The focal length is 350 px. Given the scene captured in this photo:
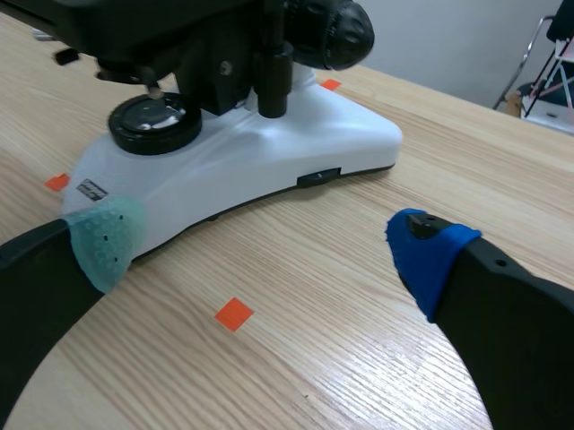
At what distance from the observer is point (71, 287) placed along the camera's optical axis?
94 millimetres

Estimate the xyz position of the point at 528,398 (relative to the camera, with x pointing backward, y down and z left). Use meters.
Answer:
(-0.070, 0.038, -0.048)

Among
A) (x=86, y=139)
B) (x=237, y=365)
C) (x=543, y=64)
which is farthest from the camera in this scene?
(x=543, y=64)

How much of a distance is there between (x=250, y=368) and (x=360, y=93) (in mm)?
357

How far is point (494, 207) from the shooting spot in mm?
320

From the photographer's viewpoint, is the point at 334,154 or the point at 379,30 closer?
the point at 334,154

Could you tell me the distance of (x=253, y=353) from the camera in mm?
225

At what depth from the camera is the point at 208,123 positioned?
0.869 ft

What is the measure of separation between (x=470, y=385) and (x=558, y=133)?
0.341 metres

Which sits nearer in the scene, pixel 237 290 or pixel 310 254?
pixel 237 290

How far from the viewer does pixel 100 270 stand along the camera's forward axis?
0.104 m

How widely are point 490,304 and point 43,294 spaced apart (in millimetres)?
107

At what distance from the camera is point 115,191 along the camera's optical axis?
234 millimetres

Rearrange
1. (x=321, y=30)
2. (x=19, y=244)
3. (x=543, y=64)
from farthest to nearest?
(x=543, y=64), (x=321, y=30), (x=19, y=244)

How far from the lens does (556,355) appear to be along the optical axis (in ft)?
0.208

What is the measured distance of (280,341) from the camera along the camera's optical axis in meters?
0.230

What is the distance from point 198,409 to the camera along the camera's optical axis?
202 millimetres

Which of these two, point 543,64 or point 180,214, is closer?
point 180,214

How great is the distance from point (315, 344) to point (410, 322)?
0.068 meters

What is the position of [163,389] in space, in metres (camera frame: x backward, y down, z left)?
(-0.208, 0.105, 0.077)

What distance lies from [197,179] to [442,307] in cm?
19.5

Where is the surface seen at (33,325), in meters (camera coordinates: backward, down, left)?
(-0.084, 0.027, 0.063)

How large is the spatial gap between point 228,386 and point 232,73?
0.213 m
